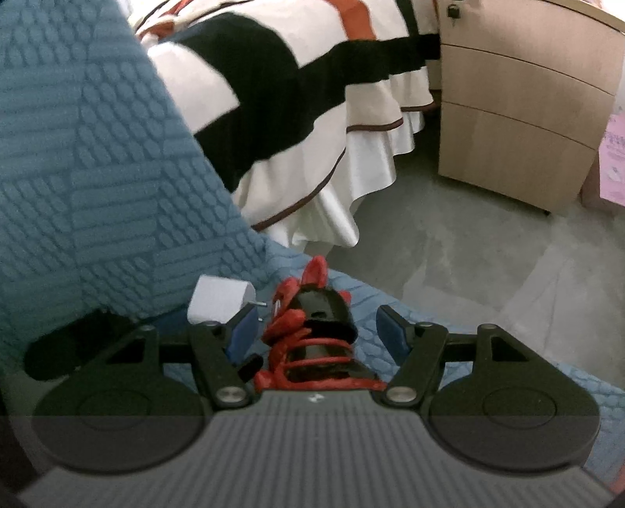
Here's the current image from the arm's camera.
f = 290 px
**Give me the range from the camera to pixel (322, 124). No need to be exact. Write numbers in words.**
Thirteen inches.

**Let me know the depth of pixel (249, 169). No need to be exact. Write numbers in words.**
Eleven inches.

**Do you have the red toy in sight?**
Yes.

